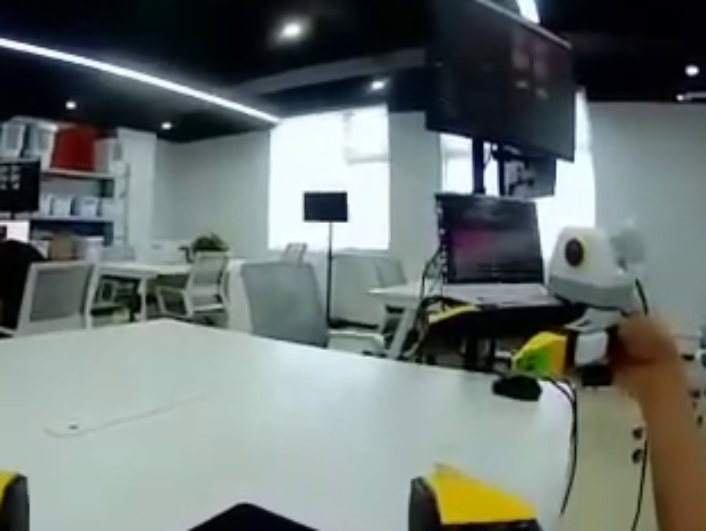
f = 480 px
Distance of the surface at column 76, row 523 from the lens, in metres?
Around 0.339 m.
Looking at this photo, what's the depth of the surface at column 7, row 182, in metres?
Roughly 2.400 m from the viewpoint.
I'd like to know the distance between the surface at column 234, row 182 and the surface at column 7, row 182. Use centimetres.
roughly 389.7 cm
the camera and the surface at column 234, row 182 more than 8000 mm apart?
Nope
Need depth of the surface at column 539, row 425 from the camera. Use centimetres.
Depth: 69.4 cm.
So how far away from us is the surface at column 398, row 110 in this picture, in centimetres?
The camera is 551.4 cm from the surface at column 398, row 110.
